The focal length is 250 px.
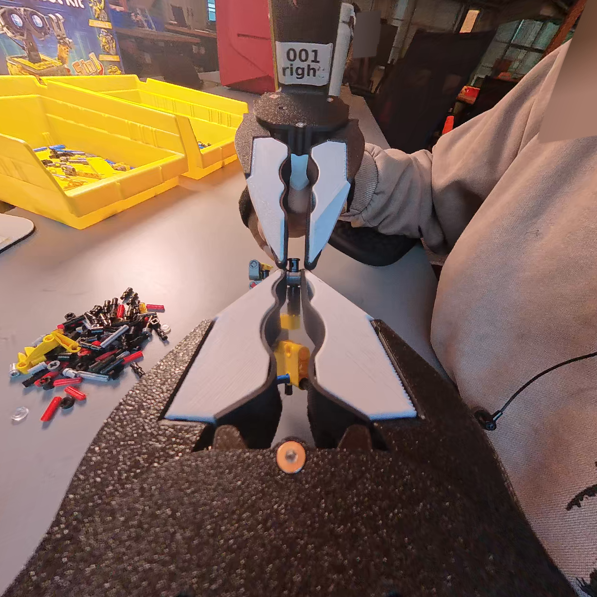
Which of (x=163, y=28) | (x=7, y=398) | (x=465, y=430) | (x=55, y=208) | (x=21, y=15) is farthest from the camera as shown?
(x=163, y=28)

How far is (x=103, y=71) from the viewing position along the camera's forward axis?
511 millimetres

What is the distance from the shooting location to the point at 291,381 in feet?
0.440

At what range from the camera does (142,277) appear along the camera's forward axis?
27.8 cm

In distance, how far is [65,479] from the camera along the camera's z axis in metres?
0.152

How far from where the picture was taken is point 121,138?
425 millimetres

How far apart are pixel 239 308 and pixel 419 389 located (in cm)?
7.0

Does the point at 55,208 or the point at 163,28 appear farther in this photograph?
the point at 163,28

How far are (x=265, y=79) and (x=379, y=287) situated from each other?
909mm

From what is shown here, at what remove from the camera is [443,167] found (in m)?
0.338

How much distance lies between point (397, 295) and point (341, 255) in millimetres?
99

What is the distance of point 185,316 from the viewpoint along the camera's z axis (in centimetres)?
25.1

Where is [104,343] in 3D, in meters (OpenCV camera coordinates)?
(-0.157, 0.037, 0.203)

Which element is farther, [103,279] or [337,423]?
[103,279]

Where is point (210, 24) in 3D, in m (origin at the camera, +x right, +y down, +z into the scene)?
(-0.326, -1.019, 0.930)

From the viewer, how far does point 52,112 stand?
0.441 metres

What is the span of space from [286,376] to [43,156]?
603 millimetres
